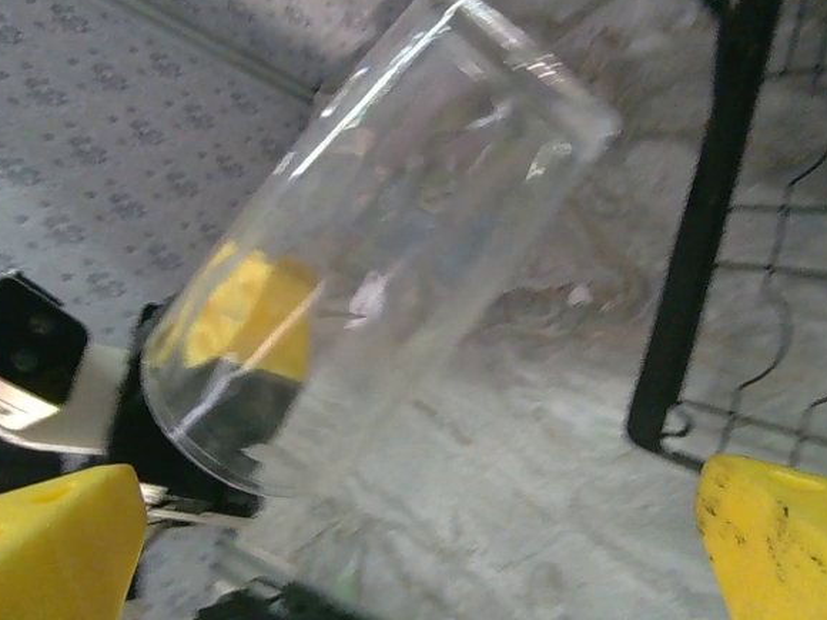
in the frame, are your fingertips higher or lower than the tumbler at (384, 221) lower
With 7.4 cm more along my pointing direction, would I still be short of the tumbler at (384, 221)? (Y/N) N
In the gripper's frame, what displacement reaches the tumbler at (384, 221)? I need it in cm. 0.8 cm to the left, 2.9 cm up, 5.3 cm forward
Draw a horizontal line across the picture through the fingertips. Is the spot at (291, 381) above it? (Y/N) Y
